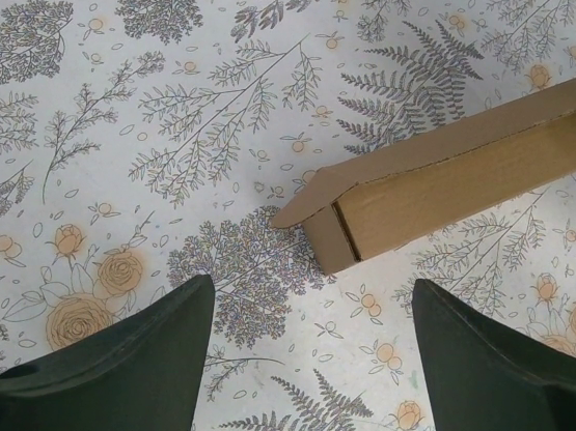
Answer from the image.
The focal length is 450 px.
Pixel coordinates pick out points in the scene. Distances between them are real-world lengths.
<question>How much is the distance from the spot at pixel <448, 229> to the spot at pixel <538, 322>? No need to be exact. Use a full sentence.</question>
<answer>The actual distance between the spot at pixel <448, 229> and the spot at pixel <538, 322> is close to 95mm.</answer>
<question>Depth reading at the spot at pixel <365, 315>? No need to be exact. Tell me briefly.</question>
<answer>The camera depth at the spot at pixel <365, 315> is 302mm.</answer>
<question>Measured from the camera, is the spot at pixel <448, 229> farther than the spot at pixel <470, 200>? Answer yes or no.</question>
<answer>Yes.</answer>
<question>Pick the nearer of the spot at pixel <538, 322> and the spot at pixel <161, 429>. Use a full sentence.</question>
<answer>Out of the spot at pixel <538, 322> and the spot at pixel <161, 429>, closest to the camera is the spot at pixel <161, 429>.</answer>
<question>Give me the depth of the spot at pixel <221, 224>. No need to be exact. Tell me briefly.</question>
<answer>The depth of the spot at pixel <221, 224> is 307mm.</answer>
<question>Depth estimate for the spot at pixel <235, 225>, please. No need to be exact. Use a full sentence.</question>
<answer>The spot at pixel <235, 225> appears at a camera distance of 308mm.</answer>
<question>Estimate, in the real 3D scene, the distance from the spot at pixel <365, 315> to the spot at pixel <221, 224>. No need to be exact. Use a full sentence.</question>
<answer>The direct distance between the spot at pixel <365, 315> and the spot at pixel <221, 224> works out to 117mm.</answer>
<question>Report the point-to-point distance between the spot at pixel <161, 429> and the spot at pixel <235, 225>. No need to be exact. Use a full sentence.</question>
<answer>The distance from the spot at pixel <161, 429> to the spot at pixel <235, 225> is 212mm.</answer>
